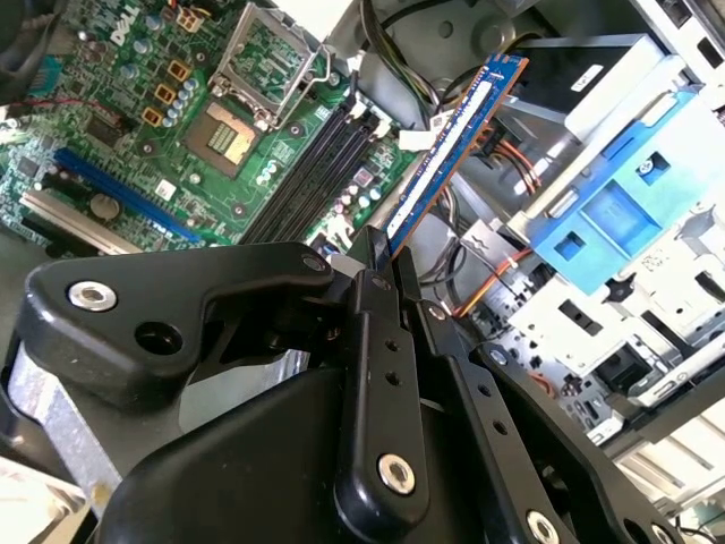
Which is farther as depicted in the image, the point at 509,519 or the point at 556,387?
the point at 556,387

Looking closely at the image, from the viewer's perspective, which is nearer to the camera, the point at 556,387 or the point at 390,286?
the point at 390,286

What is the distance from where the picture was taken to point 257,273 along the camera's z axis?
95mm

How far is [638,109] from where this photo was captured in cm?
17.7

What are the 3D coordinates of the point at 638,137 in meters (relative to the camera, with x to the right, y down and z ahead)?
(0.113, -0.054, 0.181)

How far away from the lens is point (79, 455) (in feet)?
0.210

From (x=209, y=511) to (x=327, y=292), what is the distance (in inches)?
2.53

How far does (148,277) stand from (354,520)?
0.053 meters

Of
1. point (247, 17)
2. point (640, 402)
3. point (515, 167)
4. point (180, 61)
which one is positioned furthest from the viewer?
point (515, 167)

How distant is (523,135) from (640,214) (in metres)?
0.112

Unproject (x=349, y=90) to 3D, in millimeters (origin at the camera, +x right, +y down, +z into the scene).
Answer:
(-8, -123, 305)

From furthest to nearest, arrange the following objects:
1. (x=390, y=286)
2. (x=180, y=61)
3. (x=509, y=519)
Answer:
(x=180, y=61), (x=390, y=286), (x=509, y=519)

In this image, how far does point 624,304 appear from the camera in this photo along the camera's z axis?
21.4 centimetres

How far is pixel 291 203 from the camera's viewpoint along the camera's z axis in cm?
33.5

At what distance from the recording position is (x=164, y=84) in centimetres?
30.0

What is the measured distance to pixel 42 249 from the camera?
0.351 meters

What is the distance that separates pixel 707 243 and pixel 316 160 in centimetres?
23.4

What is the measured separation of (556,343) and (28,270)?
36.5 cm

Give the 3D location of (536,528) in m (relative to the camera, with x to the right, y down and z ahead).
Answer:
(0.025, 0.037, 0.063)

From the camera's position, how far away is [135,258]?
0.081 meters

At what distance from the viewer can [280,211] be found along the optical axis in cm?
33.8

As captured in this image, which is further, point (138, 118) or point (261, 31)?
point (138, 118)

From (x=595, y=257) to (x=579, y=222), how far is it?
0.020 meters
